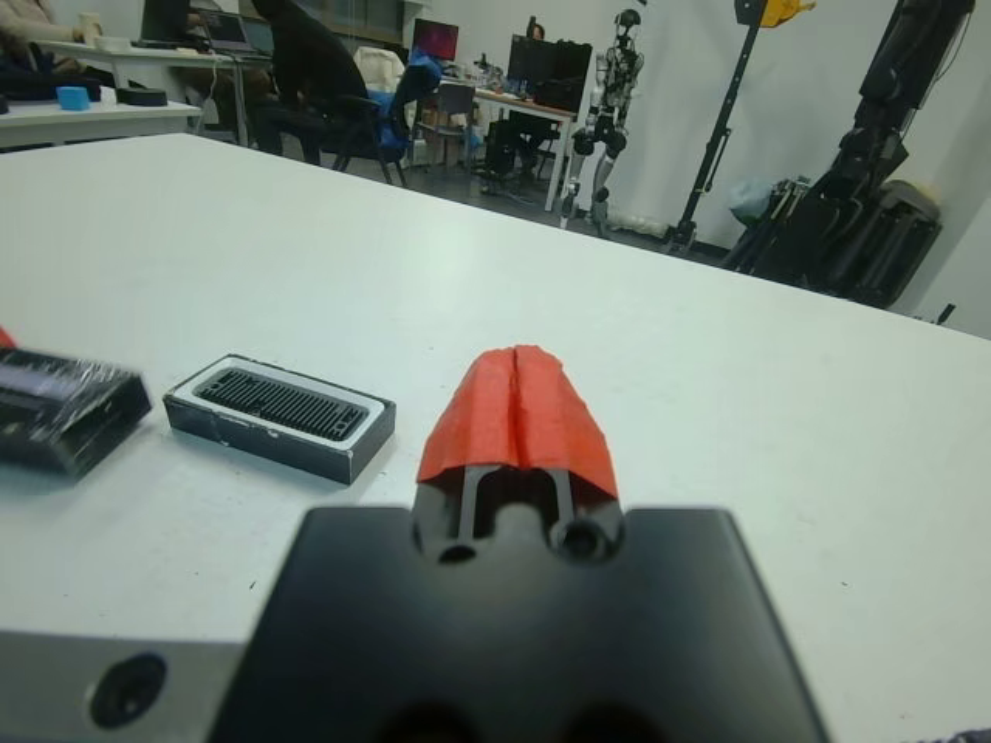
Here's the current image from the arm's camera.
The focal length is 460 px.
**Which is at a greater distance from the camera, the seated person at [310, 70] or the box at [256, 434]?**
The seated person is further away.

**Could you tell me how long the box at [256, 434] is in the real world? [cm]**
About 10.8 centimetres, I think.

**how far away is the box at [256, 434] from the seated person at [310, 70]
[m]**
~2.633 metres

